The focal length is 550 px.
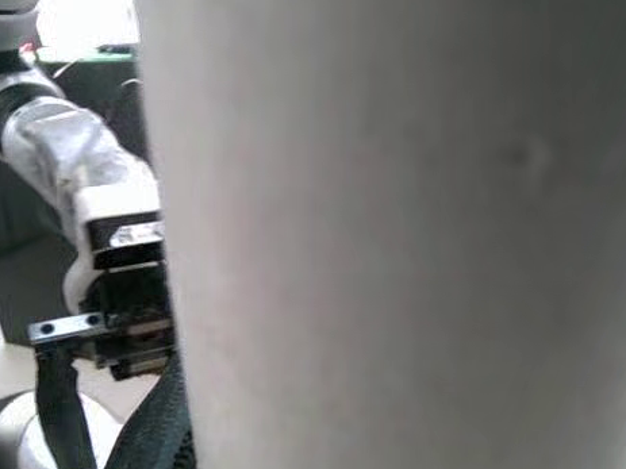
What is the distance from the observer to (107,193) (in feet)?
0.736

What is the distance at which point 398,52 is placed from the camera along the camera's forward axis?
0.040 metres

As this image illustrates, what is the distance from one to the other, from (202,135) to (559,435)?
0.141ft

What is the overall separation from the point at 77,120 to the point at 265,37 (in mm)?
312

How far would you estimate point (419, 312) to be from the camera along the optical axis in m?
0.047

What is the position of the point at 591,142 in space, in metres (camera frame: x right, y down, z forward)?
(0.020, -0.007, 0.040)

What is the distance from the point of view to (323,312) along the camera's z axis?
4.9 centimetres

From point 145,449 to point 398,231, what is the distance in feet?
0.143

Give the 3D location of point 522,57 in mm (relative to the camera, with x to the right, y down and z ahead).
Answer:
(15, -12, 38)

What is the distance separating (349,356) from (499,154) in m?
0.022

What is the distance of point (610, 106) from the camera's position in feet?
0.128

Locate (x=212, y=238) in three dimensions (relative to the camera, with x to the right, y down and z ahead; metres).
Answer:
(-0.009, 0.000, 0.052)

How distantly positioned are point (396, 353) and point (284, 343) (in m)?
0.011

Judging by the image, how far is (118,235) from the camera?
0.690 feet

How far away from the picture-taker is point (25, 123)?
31.4cm

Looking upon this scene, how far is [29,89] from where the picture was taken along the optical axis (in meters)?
0.330

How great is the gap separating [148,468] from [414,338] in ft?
0.123

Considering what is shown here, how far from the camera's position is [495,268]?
0.145ft
